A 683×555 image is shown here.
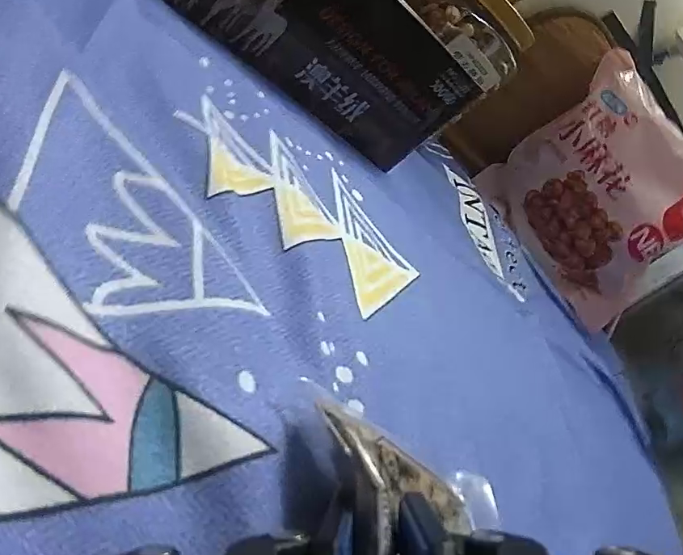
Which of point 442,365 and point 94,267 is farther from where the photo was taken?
point 442,365

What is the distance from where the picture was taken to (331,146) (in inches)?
12.91

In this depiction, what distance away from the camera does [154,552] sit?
88mm

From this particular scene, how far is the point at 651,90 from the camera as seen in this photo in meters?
0.626

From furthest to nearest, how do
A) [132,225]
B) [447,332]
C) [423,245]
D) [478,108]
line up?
[478,108], [423,245], [447,332], [132,225]

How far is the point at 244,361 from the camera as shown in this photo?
15.9cm

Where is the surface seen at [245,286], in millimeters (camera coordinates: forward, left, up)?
(181, 29, -2)

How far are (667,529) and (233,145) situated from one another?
1.651 feet

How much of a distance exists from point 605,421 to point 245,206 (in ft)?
1.243

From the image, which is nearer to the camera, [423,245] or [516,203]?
[423,245]

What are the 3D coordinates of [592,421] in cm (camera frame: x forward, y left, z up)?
(42.0, -19.1, -10.6)

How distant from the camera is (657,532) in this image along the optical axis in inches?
16.86

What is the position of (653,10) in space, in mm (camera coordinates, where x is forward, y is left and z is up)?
(549, -328, 305)

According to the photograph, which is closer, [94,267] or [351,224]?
[94,267]

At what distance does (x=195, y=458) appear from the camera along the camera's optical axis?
125mm

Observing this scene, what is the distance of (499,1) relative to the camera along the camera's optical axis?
1.484 feet

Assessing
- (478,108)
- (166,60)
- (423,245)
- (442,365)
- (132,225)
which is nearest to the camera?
(132,225)

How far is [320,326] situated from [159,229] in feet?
0.215

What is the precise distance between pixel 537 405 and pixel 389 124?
0.636 feet

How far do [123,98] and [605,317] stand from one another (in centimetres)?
57.0

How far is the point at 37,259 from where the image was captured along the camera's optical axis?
0.121 meters

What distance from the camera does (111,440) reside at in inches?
4.34

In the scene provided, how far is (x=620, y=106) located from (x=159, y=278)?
1.790ft
